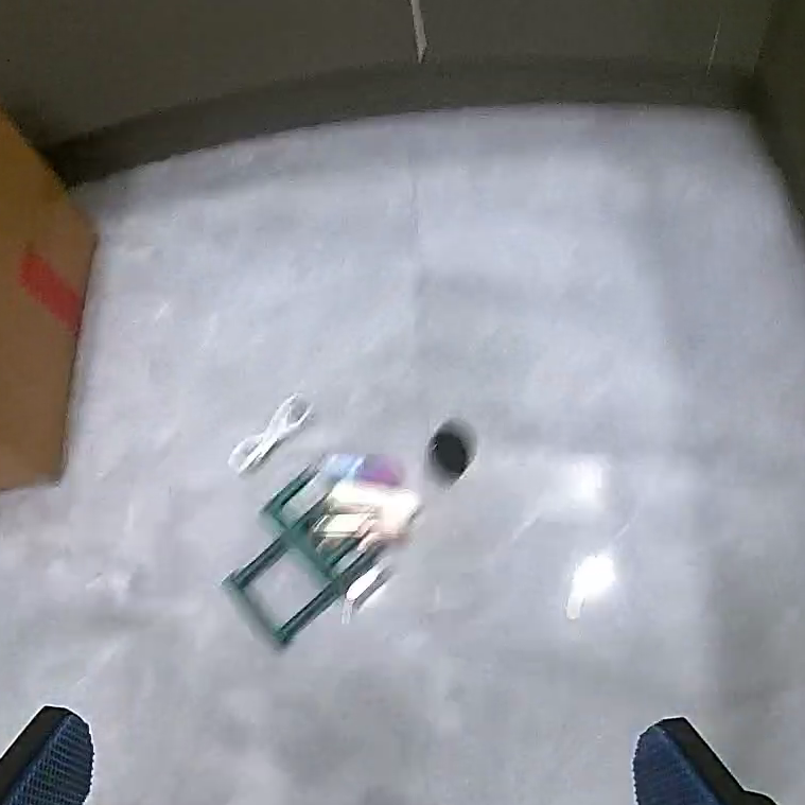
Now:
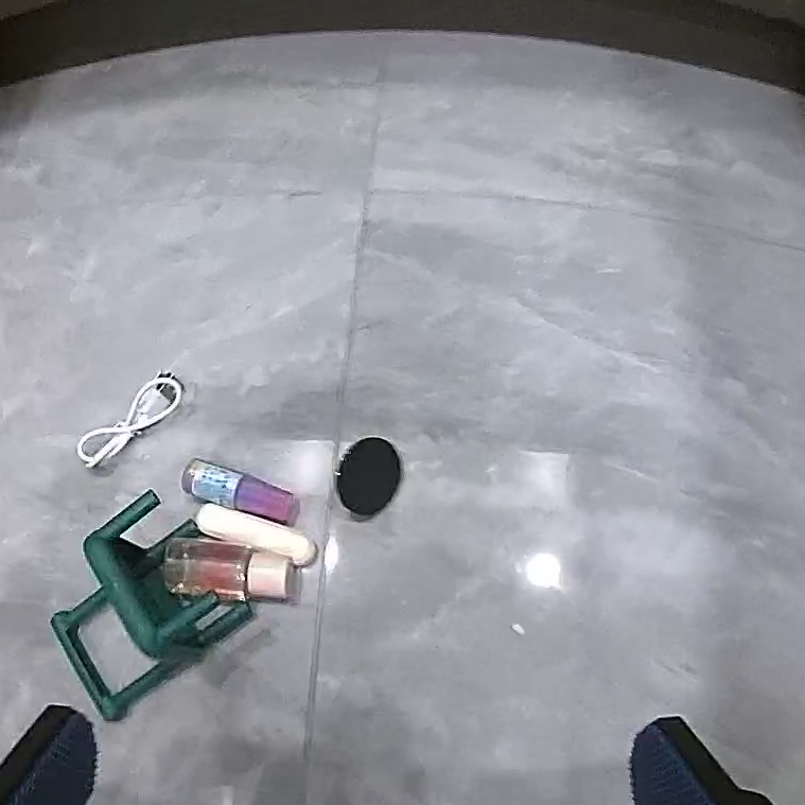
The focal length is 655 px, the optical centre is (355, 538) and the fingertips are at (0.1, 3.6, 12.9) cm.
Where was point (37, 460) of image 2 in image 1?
[193, 473]
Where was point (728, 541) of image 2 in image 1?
[715, 485]
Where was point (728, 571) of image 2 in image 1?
[720, 509]
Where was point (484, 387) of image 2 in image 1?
[521, 384]
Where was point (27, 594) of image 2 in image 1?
[197, 570]
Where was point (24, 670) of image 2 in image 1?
[198, 628]
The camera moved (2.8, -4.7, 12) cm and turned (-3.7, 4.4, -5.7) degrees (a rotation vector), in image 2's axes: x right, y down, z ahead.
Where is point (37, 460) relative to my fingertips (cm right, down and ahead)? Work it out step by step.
Same point in image 1: (193, 473)
Lens distortion: too large to triangulate
Depth ≈ 30.5 cm
Right of the camera ≈ -16.3 cm
Down from the camera ≈ -4.0 cm
Offset = (right, down, depth) - fingertips = (-16.3, -4.0, 30.5) - (0.1, 3.6, 12.9) = (-16.4, -7.6, 17.6) cm
Between the fingers? no
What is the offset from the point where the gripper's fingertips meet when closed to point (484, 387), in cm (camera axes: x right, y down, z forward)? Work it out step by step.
Same point in image 1: (521, 384)
Lens distortion: too large to triangulate
Depth ≈ 34.7 cm
Right of the camera ≈ 7.0 cm
Down from the camera ≈ -8.3 cm
Offset = (right, down, depth) - fingertips = (7.0, -8.3, 34.7) - (0.1, 3.6, 12.9) = (6.9, -11.9, 21.8) cm
Between the fingers? no
